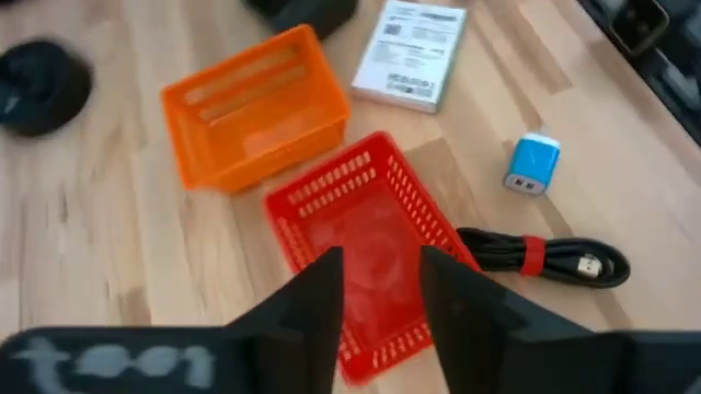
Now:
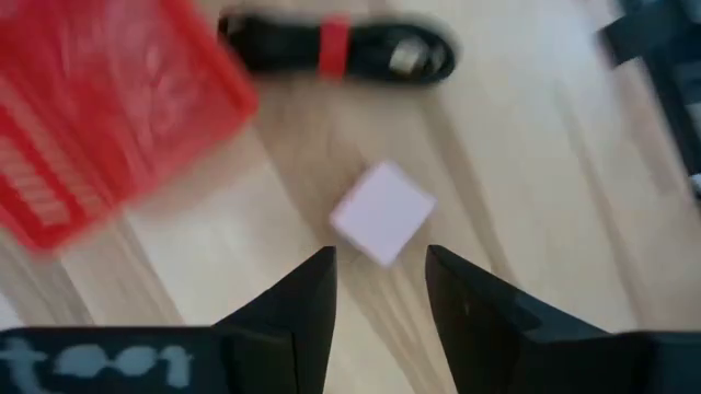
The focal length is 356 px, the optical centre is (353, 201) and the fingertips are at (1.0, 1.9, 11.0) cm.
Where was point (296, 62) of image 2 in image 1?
[500, 265]
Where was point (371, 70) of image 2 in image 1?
[562, 272]
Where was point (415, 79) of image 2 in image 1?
[595, 280]
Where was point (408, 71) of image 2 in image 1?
[593, 275]
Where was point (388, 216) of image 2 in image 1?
out of view
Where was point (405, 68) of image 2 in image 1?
[591, 273]
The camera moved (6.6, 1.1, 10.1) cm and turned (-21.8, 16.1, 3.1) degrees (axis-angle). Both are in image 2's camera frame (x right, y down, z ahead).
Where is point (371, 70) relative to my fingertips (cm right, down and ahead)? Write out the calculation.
Same point in image 1: (562, 272)
Lens distortion: small
Without the rotation = (562, 272) rotated by (21.8, -16.1, -3.1) degrees = (443, 126)
Shift in x = 443 − 371 = 72 px
Pixels from centre = 443 − 353 = 90 px
Depth = (focal length × move right − pixels from centre × move ahead) ÷ shift = (356 × 6.6 − 90 × 10.1) ÷ 72 = (2349.6 − 909) ÷ 72 = 1440.6 ÷ 72 = 20.0 cm
Right of the camera = (x − centre x) × depth ÷ focal length = (371 − 353) × 20.0 ÷ 356 = 1.0 cm
Down from the camera = (y − centre y) × depth ÷ focal length = (70 − 201) × 20.0 ÷ 356 = -7.4 cm
From the fingertips = (right, down, depth) − fingertips = (1.0, -7.4, 20.0) − (1.0, 1.9, 11.0) = (0.0, -9.3, 9.0) cm
Between the fingers? no
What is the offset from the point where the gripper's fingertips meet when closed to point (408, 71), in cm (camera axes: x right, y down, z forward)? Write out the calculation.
Same point in image 1: (593, 275)
Lens distortion: small
Without the rotation = (593, 275) rotated by (21.8, -16.1, -3.1) degrees = (467, 127)
Shift in x = 467 − 408 = 59 px
Pixels from centre = 467 − 353 = 114 px
Depth = (focal length × move right − pixels from centre × move ahead) ÷ shift = (356 × 6.6 − 114 × 10.1) ÷ 59 = (2349.6 − 1151.4) ÷ 59 = 1198.2 ÷ 59 = 20.3 cm
Right of the camera = (x − centre x) × depth ÷ focal length = (408 − 353) × 20.3 ÷ 356 = 3.1 cm
Down from the camera = (y − centre y) × depth ÷ focal length = (71 − 201) × 20.3 ÷ 356 = -7.4 cm
From the fingertips = (right, down, depth) − fingertips = (3.1, -7.4, 20.3) − (1.0, 1.9, 11.0) = (2.1, -9.3, 9.3) cm
Between the fingers? no
